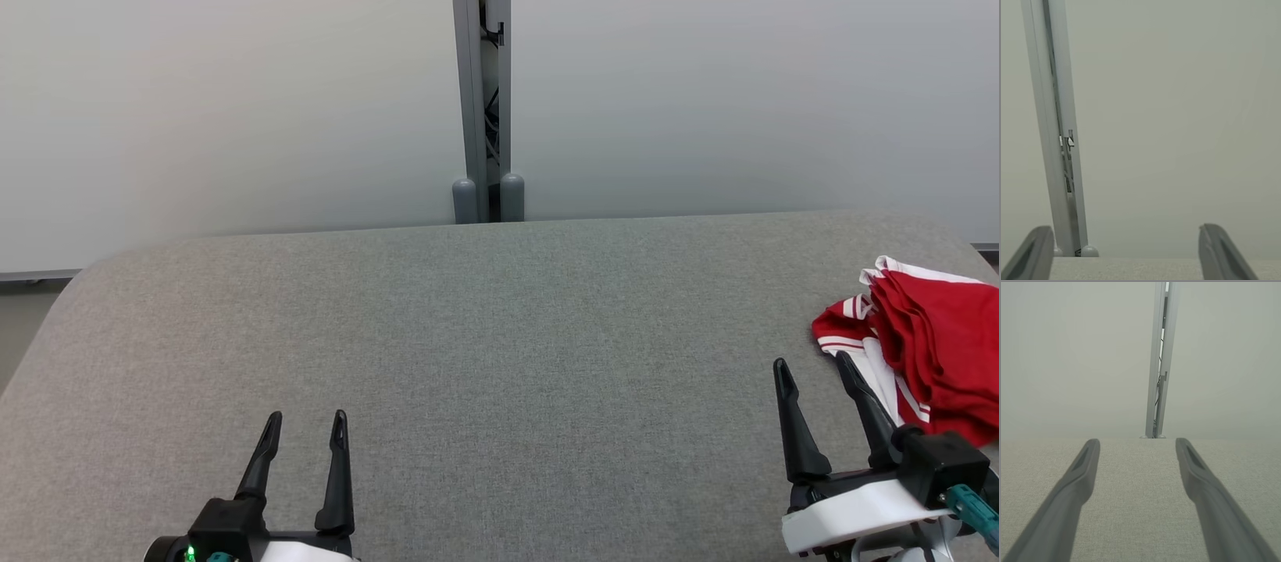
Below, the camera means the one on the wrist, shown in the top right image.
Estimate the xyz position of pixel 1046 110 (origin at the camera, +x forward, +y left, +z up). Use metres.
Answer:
(0.672, 0.180, 0.054)

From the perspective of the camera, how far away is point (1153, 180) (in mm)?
692

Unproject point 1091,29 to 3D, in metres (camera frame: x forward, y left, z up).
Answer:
(0.644, 0.088, 0.194)

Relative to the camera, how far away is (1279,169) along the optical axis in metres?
0.652

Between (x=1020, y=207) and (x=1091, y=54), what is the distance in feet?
1.116

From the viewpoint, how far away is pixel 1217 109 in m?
0.645

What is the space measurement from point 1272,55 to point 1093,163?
1.213 ft

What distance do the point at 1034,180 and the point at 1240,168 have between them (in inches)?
15.69

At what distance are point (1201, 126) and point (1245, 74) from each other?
0.370 feet

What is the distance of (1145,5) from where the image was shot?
2.042 ft

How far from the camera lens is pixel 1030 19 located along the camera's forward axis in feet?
2.100

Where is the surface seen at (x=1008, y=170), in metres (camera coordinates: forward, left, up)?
(0.704, 0.268, -0.062)

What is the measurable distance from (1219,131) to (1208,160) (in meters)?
0.056

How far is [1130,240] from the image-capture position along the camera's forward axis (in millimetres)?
730

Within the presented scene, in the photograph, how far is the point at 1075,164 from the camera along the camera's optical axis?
2.309 ft

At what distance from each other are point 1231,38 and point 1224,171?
0.231 meters

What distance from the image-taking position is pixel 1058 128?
0.691 meters

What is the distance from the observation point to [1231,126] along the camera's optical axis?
0.648 metres
